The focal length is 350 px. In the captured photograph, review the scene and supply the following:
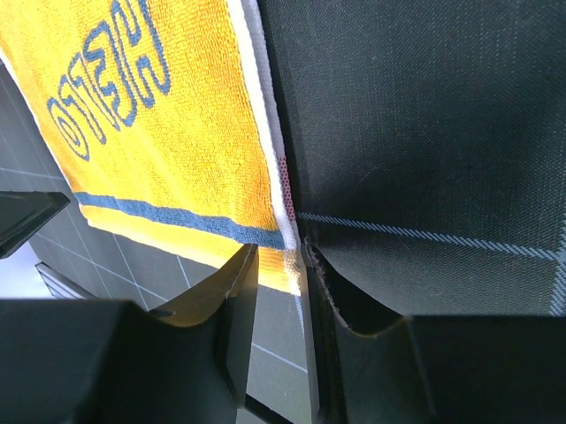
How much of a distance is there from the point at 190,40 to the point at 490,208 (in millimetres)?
121

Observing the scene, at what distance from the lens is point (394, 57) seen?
0.099 m

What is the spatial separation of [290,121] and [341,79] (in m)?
0.028

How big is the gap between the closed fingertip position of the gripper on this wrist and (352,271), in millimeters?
33

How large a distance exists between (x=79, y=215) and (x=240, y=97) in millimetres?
305

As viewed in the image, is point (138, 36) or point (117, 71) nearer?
point (138, 36)

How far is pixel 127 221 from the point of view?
259mm

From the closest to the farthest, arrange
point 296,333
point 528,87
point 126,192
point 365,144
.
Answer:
point 528,87 → point 365,144 → point 296,333 → point 126,192

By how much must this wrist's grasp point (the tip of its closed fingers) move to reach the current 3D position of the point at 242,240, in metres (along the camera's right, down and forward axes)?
(-0.018, -0.003, 0.023)

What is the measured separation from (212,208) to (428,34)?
0.122 metres

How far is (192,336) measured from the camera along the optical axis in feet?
0.160

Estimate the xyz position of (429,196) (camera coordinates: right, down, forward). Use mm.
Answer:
(47, -5, 111)

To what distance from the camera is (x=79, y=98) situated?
0.215m

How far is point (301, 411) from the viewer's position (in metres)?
0.238

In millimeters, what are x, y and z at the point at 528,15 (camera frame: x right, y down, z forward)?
(55, -44, 77)

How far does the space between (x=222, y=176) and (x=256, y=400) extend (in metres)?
0.207

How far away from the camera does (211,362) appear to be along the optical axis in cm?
6.2

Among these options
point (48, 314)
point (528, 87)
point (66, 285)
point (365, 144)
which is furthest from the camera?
point (66, 285)

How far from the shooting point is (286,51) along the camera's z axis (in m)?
0.120

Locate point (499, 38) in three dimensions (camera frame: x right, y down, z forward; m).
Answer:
(0.051, -0.042, 0.082)

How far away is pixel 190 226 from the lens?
201mm

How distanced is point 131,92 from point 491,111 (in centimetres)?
15.9

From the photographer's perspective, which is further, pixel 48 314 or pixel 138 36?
pixel 138 36

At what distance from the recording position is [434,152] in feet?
0.339

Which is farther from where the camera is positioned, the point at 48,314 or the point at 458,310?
the point at 458,310

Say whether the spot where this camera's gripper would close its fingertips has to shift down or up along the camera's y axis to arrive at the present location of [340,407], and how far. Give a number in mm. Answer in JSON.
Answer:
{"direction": "down", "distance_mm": 20}

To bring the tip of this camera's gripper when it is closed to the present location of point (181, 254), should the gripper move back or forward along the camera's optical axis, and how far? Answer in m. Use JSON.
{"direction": "forward", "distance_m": 0.083}
